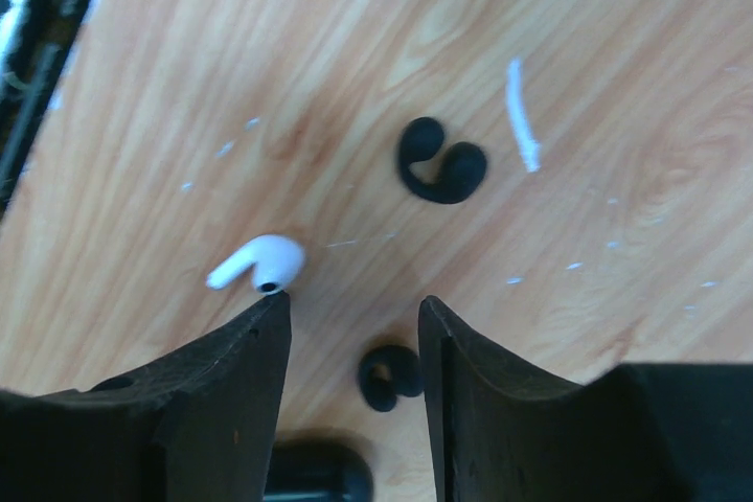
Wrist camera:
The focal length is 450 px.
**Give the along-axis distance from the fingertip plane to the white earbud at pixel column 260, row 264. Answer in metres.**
Approximately 0.006 metres.

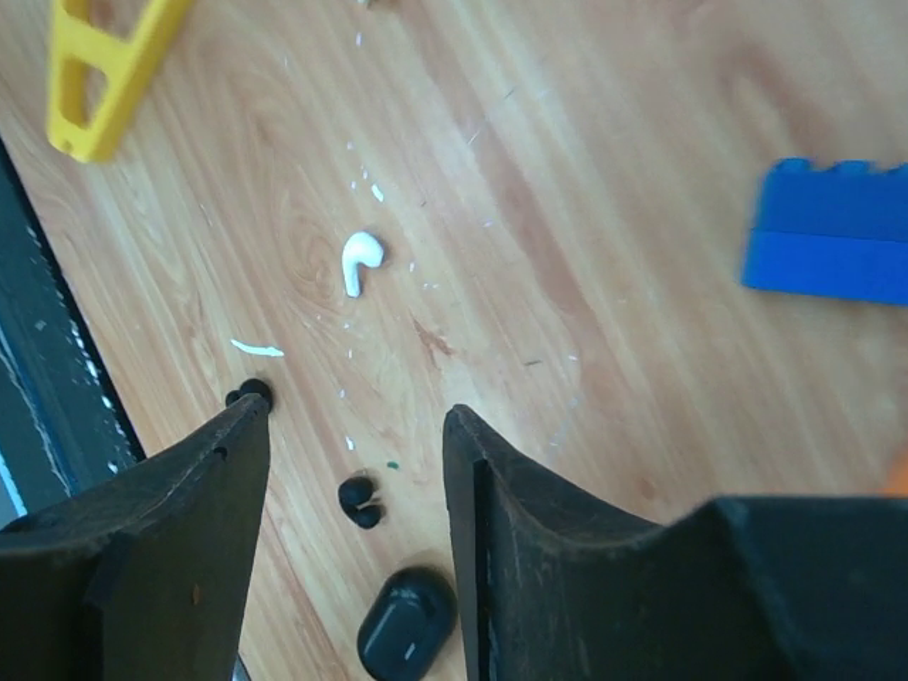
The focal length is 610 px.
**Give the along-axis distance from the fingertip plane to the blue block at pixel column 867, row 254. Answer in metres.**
Approximately 0.058 metres.

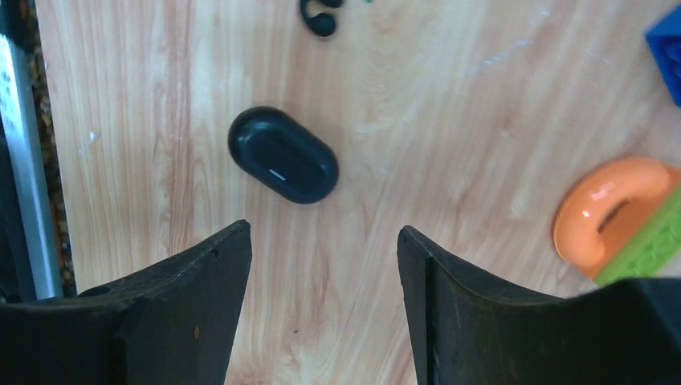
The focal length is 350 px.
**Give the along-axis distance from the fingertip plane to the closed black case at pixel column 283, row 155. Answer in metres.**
Approximately 0.050 metres.

